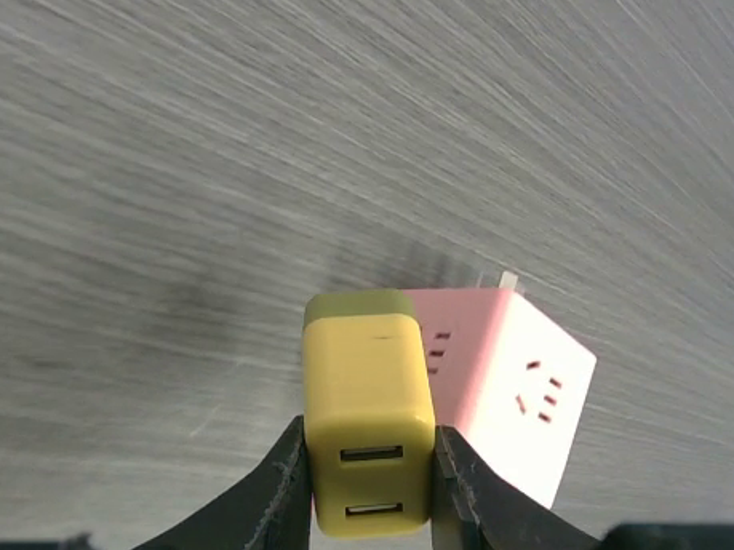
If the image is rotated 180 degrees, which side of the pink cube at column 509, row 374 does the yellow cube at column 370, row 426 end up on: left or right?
right
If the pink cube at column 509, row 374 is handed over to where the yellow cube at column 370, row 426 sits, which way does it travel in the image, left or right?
left
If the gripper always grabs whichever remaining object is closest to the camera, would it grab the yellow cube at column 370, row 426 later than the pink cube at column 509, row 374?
no
